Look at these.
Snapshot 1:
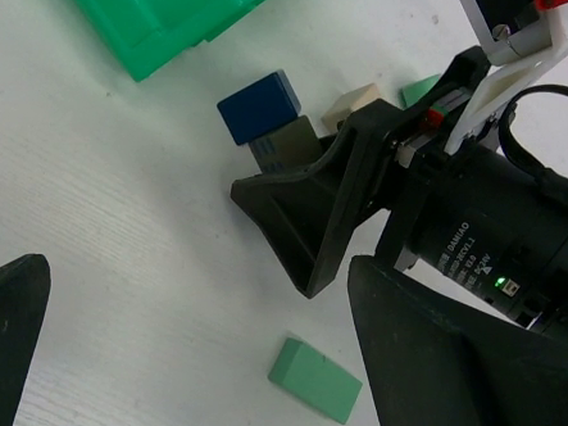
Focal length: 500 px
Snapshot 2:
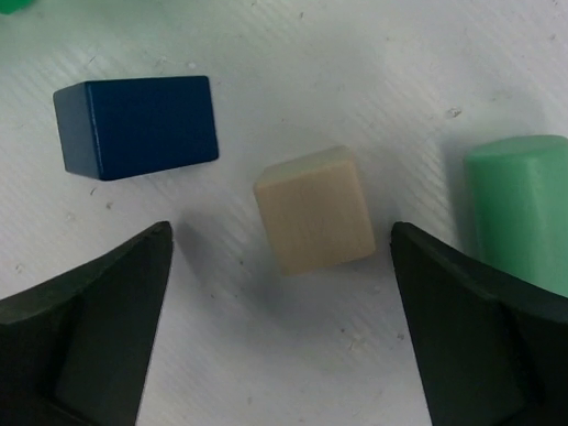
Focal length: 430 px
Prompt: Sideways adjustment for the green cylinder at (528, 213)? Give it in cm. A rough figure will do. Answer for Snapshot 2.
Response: 7 cm to the right

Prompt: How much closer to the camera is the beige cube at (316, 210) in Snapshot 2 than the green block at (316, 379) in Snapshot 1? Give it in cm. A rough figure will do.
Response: 18 cm

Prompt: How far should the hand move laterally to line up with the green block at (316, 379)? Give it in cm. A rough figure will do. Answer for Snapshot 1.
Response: 7 cm to the right

